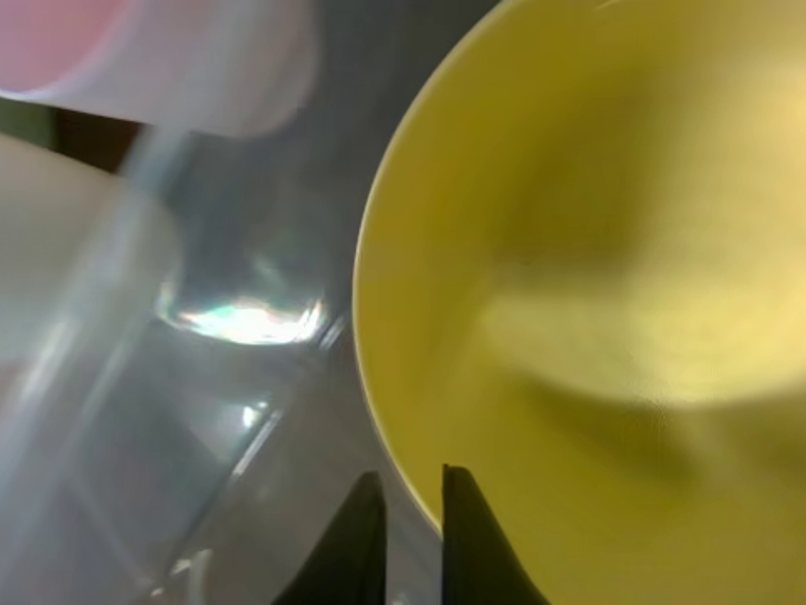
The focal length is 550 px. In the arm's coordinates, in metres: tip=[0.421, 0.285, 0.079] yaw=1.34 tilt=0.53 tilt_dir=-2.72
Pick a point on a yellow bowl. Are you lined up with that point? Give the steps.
Yellow bowl: at (633, 531)
Going straight down, the gripper lands at: (442, 454)
Error right in the picture ≈ 0.040 m
Error up in the picture ≈ -0.016 m
Picture right, in the arm's axes = (cos(yaw), sin(yaw)) = (cos(1.34), sin(1.34)) = (0.229, 0.973)
Picture up, in the arm's axes = (-sin(yaw), cos(yaw)) = (-0.973, 0.229)
Move = error right × picture right + error up × picture up = 0.040 × (0.229, 0.973) + (-0.016) × (-0.973, 0.229) = (0.025, 0.035) m
Goal = tip + move = (0.421, 0.285) + (0.025, 0.035) = (0.446, 0.320) m
Distance to move = √(0.025² + 0.035²) = 0.043 m
Lined up (within 0.02 m)? 0.043 ≥ 0.02, so no
